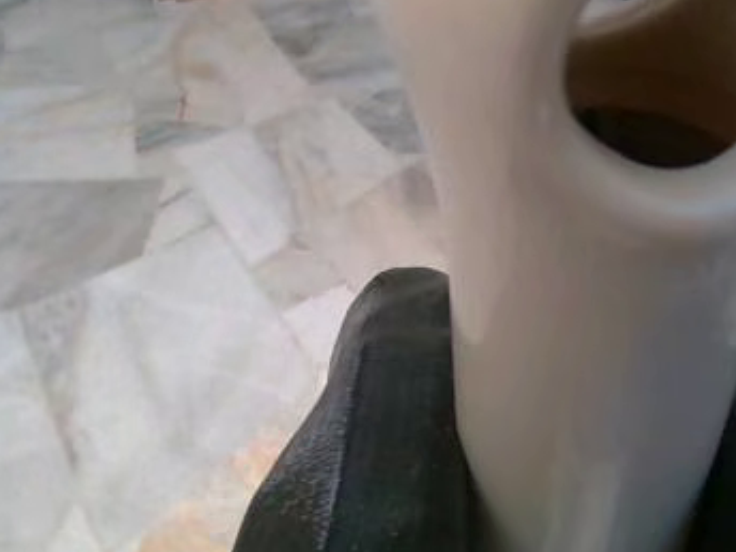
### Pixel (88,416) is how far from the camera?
45.7 in.

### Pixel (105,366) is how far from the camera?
47.8 in.

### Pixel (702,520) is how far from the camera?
2.7 in.

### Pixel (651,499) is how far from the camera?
2.5 in.

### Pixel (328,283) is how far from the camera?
49.9 in.

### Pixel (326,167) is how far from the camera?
57.8 in.

